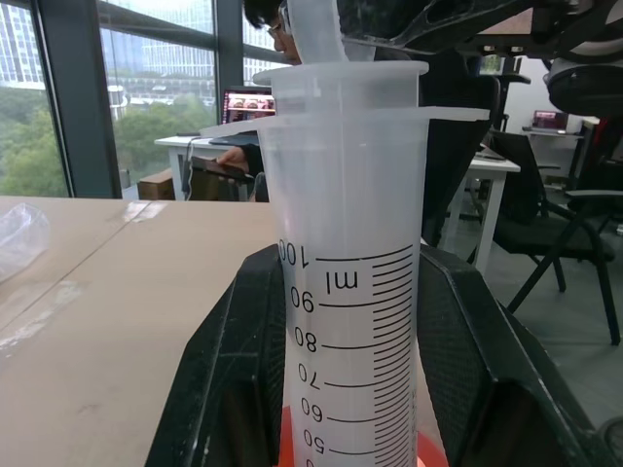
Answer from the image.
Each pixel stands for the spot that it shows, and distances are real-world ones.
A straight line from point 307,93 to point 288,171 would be 16 mm long.
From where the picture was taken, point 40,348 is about 257 mm away.
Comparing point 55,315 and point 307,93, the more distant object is point 55,315.
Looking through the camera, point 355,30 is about 76 mm away.
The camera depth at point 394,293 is 83 mm.
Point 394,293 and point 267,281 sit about 28 mm from each other.
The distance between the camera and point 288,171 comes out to 79 mm.
